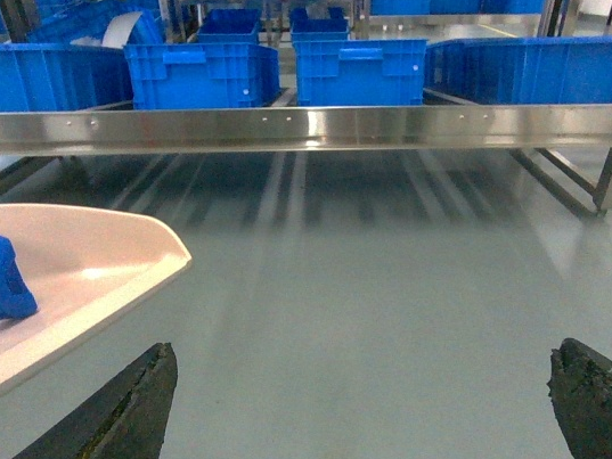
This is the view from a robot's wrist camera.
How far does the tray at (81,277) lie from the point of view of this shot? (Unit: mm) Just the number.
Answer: 294
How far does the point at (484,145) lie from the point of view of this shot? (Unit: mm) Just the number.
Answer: 1080
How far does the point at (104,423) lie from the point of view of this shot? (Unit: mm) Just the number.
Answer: 73
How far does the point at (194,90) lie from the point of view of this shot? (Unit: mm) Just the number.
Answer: 1191
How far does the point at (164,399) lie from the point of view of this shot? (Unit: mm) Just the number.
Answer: 93
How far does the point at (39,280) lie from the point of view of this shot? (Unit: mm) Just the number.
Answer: 292
